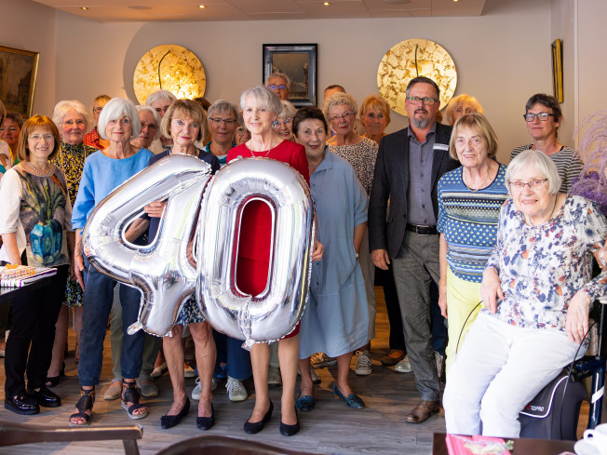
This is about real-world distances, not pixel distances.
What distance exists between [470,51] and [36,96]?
5.08 m

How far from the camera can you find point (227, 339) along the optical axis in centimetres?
378

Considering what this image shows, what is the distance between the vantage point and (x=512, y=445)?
4.77 ft

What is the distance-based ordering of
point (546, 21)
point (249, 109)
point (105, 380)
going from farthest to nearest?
1. point (546, 21)
2. point (105, 380)
3. point (249, 109)

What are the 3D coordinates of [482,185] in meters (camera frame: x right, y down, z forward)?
(0.77, -0.18, 2.85)

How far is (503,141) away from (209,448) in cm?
693

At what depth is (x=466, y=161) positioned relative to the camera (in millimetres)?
2828

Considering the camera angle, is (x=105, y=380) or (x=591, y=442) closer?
(x=591, y=442)

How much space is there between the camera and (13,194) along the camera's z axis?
3.23 metres

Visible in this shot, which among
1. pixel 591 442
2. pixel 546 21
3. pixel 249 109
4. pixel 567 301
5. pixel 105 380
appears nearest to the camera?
pixel 591 442

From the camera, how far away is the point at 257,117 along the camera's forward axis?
2897mm

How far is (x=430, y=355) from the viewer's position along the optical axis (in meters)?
3.35

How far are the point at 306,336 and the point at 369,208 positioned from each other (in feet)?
2.41

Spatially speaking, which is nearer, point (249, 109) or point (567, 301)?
point (567, 301)

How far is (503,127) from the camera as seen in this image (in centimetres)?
762

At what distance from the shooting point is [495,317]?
2.51 metres

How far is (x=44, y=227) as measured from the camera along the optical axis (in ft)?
11.0

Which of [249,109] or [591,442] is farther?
[249,109]

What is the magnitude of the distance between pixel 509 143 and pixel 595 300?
224 inches

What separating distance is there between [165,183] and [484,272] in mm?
1308

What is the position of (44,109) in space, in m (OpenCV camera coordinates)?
(-3.13, -1.43, 8.01)

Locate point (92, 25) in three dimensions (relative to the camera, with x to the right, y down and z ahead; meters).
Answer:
(-2.62, -2.51, 8.21)

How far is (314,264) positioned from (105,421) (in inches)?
50.4
